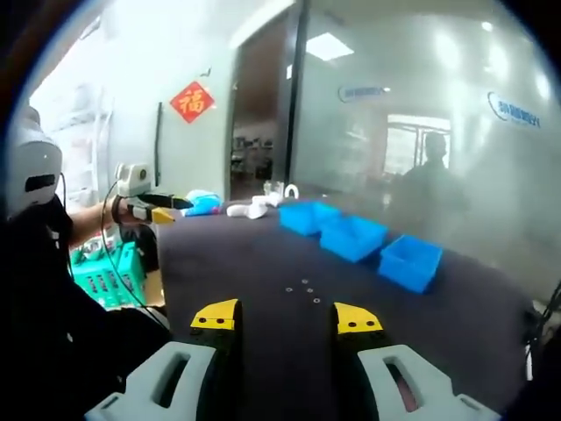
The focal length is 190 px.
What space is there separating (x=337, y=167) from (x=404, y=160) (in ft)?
1.041

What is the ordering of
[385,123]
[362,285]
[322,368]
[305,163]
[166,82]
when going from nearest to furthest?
[322,368] → [362,285] → [385,123] → [305,163] → [166,82]

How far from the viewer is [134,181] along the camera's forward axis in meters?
0.289

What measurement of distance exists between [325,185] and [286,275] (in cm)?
62.1

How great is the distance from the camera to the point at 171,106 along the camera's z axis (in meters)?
1.236

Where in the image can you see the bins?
[353,238]

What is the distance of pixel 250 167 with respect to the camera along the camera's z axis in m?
1.548

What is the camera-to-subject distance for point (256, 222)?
0.575m

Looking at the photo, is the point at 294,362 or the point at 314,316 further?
the point at 314,316

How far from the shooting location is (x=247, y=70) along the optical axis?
1.326m

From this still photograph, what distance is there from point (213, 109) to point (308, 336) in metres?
1.902

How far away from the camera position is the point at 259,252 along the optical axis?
40.1 centimetres

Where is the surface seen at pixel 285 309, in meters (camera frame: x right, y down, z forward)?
(-0.007, 0.135, 0.247)

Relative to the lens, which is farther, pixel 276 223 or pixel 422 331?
pixel 276 223

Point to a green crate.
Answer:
(110, 272)

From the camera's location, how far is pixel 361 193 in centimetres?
71.7

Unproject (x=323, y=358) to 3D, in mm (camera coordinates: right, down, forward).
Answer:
(39, 165, 167)

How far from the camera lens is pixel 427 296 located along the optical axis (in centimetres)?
25.6

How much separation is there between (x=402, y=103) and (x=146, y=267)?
6.795 feet
